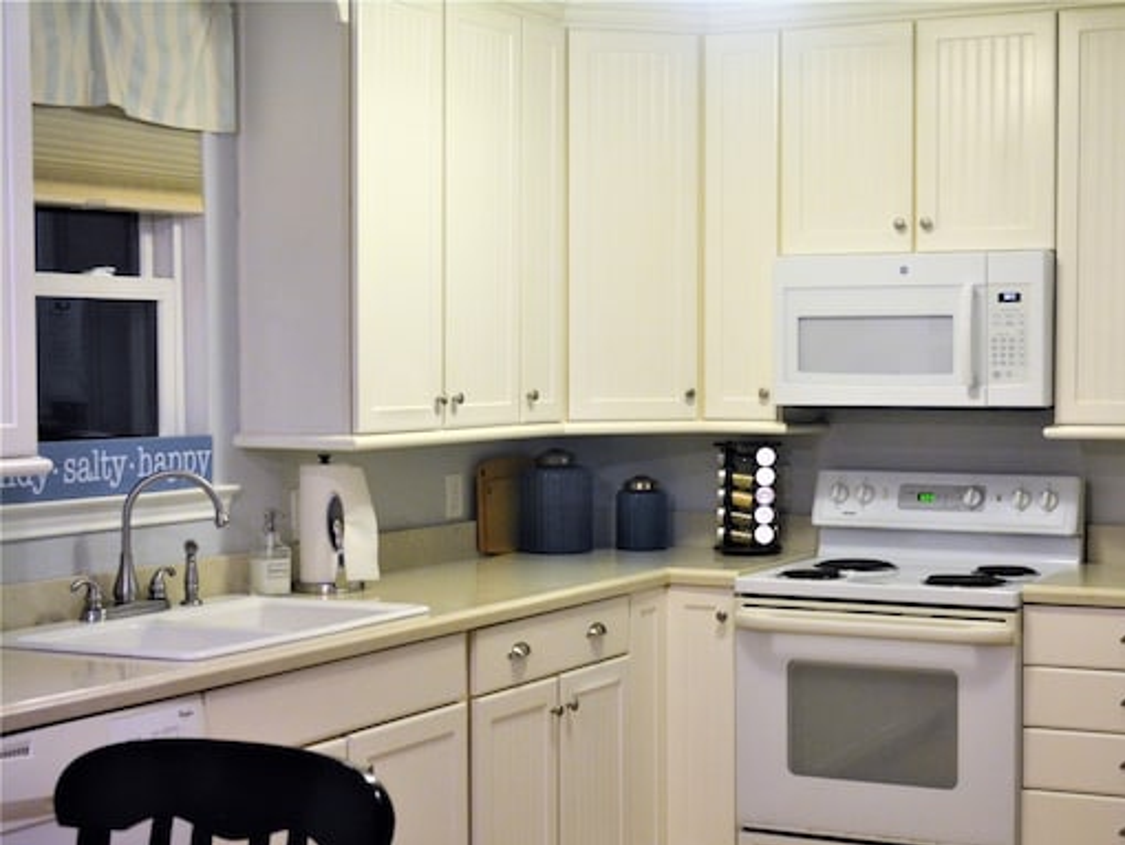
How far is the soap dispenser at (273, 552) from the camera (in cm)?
391.2
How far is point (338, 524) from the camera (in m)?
4.004
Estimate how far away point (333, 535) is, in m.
4.000
